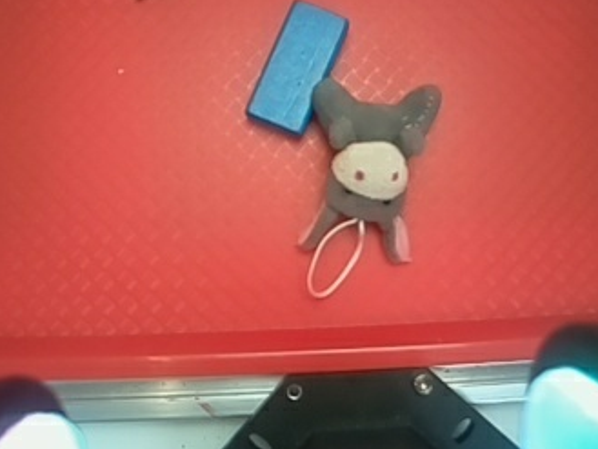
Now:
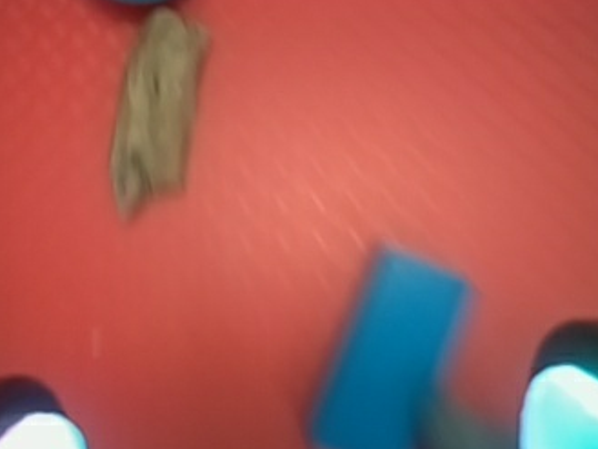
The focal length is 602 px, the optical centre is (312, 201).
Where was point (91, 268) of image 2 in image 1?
[118, 30]
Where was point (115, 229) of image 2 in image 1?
[133, 8]
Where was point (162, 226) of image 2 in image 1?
[162, 4]
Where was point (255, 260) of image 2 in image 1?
[220, 23]
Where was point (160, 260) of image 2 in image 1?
[161, 25]
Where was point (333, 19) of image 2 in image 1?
out of view
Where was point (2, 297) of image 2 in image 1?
[62, 50]
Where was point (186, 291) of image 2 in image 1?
[177, 43]
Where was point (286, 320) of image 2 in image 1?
[239, 58]
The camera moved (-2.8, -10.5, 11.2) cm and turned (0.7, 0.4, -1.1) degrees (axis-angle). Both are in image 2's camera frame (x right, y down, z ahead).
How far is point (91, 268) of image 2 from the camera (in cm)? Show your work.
Same point in image 1: (118, 30)
Lens distortion: small
With the camera's turn undone = (118, 30) rotated by (-0.7, -0.4, 1.1) degrees = (117, 34)
Disparity in y = 34 − 268 = -234 px
Pixels from centre = 34 − 201 = -167 px
Depth = (focal length × move down − pixels from centre × move ahead) / disparity = (602 × (-10.5) − (-167) × 11.2) / (-234) = (-6321 − (-1870.4)) / (-234) = -4450.6 / (-234) = 19.0 cm
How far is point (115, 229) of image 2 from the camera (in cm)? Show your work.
Same point in image 1: (133, 8)
Lens distortion: small
With the camera's turn undone = (133, 8) rotated by (-0.7, -0.4, 1.1) degrees = (133, 12)
Disparity in y = 12 − 229 = -217 px
Pixels from centre = 12 − 201 = -189 px
Depth = (focal length × move down − pixels from centre × move ahead) / disparity = (602 × (-10.5) − (-189) × 11.2) / (-217) = (-6321 − (-2116.8)) / (-217) = -4204.2 / (-217) = 19.4 cm
